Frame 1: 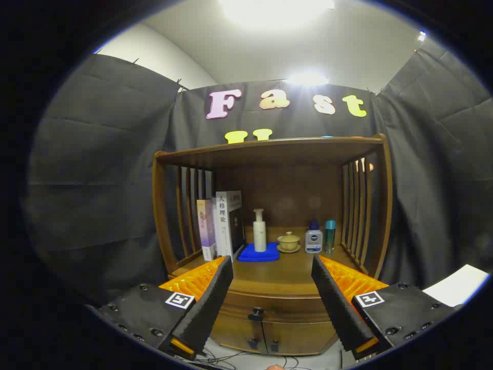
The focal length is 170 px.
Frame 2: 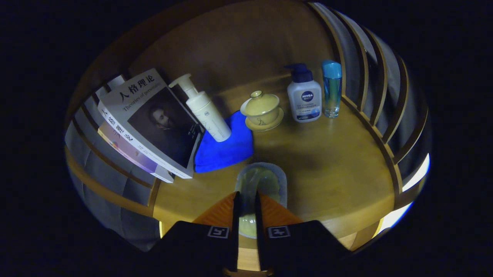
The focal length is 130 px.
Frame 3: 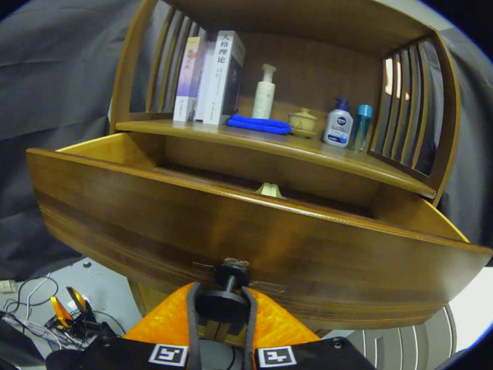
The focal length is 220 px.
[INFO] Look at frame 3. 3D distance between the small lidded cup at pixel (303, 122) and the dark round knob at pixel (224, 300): 48.1 centimetres.
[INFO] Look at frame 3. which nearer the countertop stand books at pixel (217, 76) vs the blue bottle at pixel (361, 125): The countertop stand books.
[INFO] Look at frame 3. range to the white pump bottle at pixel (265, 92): 47.4 centimetres.
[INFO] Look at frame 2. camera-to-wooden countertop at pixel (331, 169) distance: 16.8 centimetres.
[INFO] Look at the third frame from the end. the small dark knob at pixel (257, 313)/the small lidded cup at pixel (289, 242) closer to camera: The small dark knob.
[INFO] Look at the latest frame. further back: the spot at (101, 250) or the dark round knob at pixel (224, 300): The spot at (101, 250).
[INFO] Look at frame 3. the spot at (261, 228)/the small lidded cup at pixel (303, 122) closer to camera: The spot at (261, 228).
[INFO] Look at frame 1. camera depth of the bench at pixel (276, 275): 40.1 centimetres.
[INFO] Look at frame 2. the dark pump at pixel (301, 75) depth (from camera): 16.4 centimetres.
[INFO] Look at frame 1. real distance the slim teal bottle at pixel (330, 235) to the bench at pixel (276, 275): 25.1 centimetres.
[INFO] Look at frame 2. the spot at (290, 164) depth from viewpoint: 20.3 centimetres.
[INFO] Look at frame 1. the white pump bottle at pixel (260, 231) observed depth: 56.4 centimetres.
